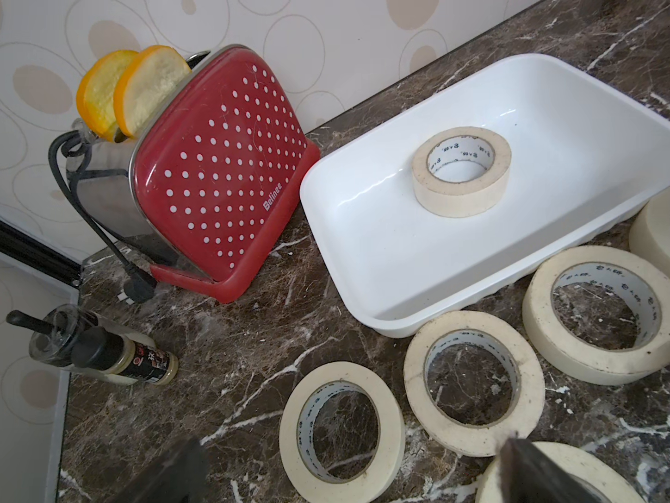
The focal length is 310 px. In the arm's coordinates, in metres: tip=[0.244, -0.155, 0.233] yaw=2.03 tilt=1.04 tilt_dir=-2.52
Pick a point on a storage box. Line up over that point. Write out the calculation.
Storage box: at (391, 250)
Going straight down, the gripper lands at: (416, 471)
Offset right in the picture ≈ -0.006 m
Offset up in the picture ≈ 0.226 m
Picture right, in the arm's axes = (cos(yaw), sin(yaw)) = (cos(2.03), sin(2.03)) = (-0.443, 0.896)
Picture up, in the arm's axes = (-sin(yaw), cos(yaw)) = (-0.896, -0.443)
Move = offset right × picture right + offset up × picture up = -0.006 × (-0.443, 0.896) + 0.226 × (-0.896, -0.443) = (-0.200, -0.105) m
New position = tip + move = (0.244, -0.155) + (-0.200, -0.105) = (0.044, -0.260) m
Distance to move = √((-0.200)² + (-0.105)²) = 0.226 m
Lined up already (within 0.02 m)? 0.226 ≥ 0.02, so no
